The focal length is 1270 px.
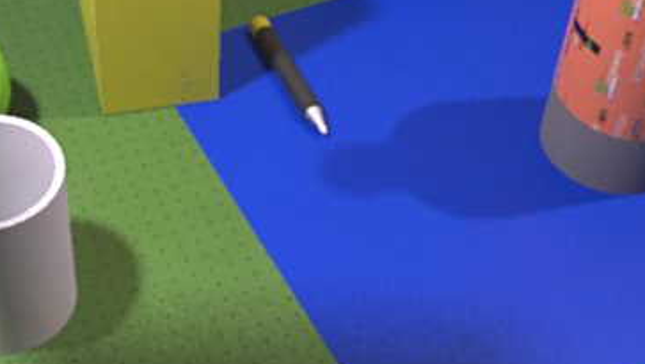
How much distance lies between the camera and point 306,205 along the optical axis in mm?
658

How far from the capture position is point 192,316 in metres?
0.605

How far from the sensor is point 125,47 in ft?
2.159

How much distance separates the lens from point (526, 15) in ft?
2.541

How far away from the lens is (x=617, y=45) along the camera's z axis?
2.015ft

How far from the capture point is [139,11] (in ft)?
2.109
